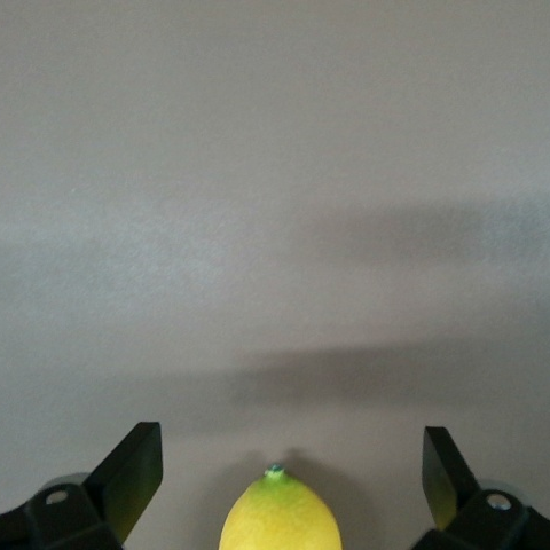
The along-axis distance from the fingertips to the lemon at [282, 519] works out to 3.9 centimetres.
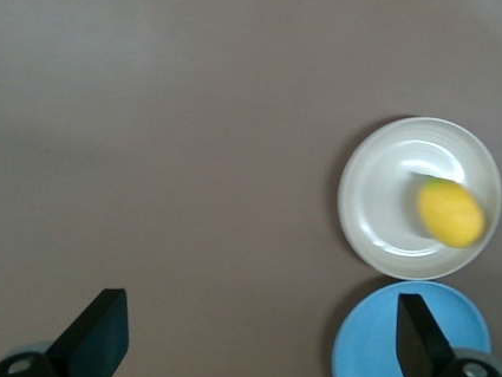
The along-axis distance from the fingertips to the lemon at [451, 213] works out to 34.3 centimetres.
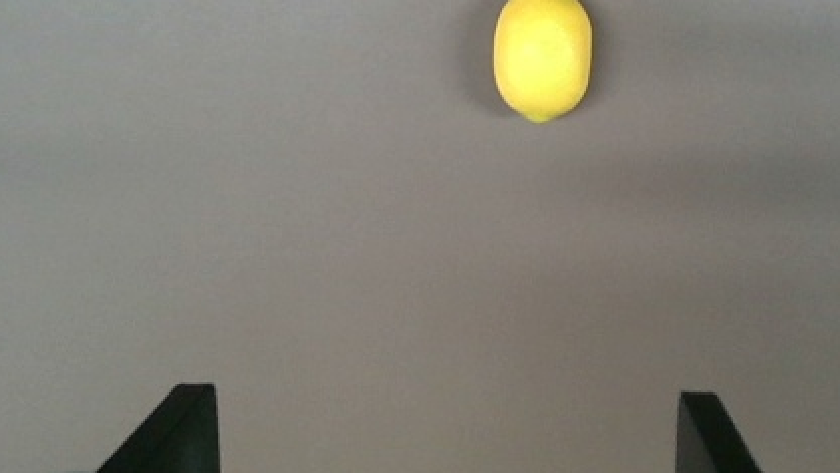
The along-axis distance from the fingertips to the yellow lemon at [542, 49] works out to 31.6 centimetres.
